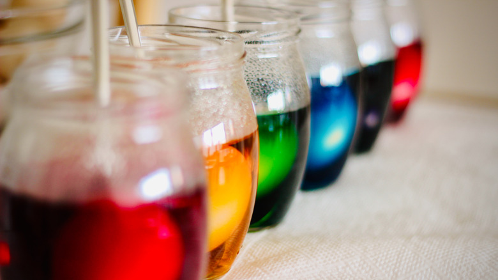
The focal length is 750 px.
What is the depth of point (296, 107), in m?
0.39
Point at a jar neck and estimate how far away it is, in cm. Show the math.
Pixel: (179, 48)
Edge pixels: (110, 44), (244, 52)
Span in the image = sqrt((244 - 110)^2 + (52 - 44)^2) = 134 px
True span ≈ 5.9 cm
Distance = focal length * true span / span in the image = 750 * 5.9 / 134 = 33.0 cm
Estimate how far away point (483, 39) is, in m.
0.69
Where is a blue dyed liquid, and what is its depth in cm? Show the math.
Pixel: (331, 130)
Edge pixels: (318, 187), (343, 77)
Span in the image = sqrt((343 - 318)^2 + (187 - 77)^2) = 113 px
True span ≈ 6.6 cm
Distance = focal length * true span / span in the image = 750 * 6.6 / 113 = 43.8 cm
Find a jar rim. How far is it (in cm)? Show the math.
Pixel: (79, 89)
Edge pixels: (7, 85), (186, 91)
Span in the image = sqrt((186 - 7)^2 + (91 - 85)^2) = 179 px
True span ≈ 6.9 cm
Distance = focal length * true span / span in the image = 750 * 6.9 / 179 = 28.9 cm
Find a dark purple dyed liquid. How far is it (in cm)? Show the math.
Pixel: (374, 102)
Edge pixels: (363, 152), (383, 61)
Span in the image = sqrt((383 - 363)^2 + (152 - 61)^2) = 93 px
True span ≈ 6.2 cm
Distance = focal length * true span / span in the image = 750 * 6.2 / 93 = 50.0 cm
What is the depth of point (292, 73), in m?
0.39
